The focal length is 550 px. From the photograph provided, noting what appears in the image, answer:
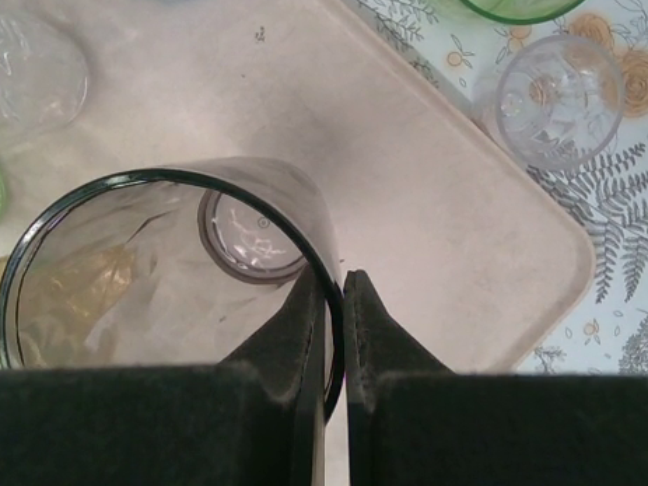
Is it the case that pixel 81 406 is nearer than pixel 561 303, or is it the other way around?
pixel 81 406

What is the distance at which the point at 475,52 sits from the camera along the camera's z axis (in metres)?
0.314

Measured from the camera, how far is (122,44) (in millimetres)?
306

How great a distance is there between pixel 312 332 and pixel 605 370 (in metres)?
0.339

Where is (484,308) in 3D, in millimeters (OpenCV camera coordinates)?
(103, 42, 352)

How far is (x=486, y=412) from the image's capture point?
0.034 metres

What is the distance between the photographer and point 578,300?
0.341 metres

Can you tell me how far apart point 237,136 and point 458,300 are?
17.1cm

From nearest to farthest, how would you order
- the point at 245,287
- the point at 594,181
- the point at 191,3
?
1. the point at 245,287
2. the point at 191,3
3. the point at 594,181

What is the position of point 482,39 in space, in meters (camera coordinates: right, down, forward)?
(0.093, -0.119, 0.312)

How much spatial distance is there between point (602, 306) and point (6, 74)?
1.166 ft

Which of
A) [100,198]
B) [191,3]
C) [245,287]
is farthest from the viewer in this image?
[191,3]

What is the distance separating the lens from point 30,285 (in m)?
0.139

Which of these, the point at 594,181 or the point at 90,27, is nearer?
the point at 90,27

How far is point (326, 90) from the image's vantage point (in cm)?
31.5

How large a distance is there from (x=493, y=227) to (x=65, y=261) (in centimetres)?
25.7

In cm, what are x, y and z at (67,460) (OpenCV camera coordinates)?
(-1.5, 1.3, 3.3)

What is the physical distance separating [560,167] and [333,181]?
5.52 inches

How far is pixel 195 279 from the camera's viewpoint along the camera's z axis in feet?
0.656

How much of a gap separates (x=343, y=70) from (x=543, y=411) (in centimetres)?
29.9

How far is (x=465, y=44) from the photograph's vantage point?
1.025 ft

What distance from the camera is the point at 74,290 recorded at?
0.157m

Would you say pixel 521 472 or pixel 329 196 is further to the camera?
pixel 329 196
